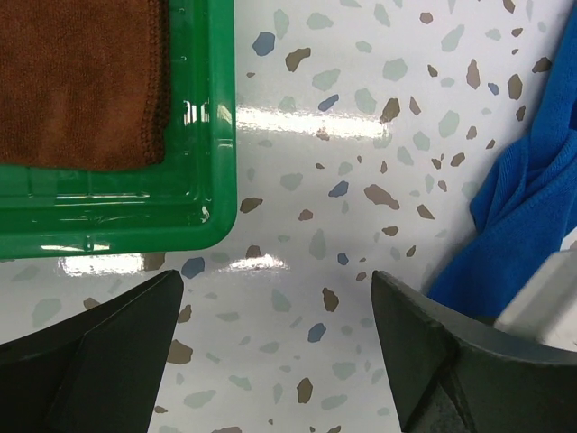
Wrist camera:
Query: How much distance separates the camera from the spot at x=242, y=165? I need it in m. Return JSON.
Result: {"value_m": 0.221}
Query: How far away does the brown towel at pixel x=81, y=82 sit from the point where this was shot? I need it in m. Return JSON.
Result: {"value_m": 0.173}
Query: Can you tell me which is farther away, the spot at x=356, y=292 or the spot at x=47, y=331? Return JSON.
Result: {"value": "spot at x=356, y=292"}
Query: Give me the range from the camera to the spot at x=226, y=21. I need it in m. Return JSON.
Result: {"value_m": 0.149}
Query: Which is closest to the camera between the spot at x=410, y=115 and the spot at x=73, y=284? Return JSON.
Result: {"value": "spot at x=73, y=284"}
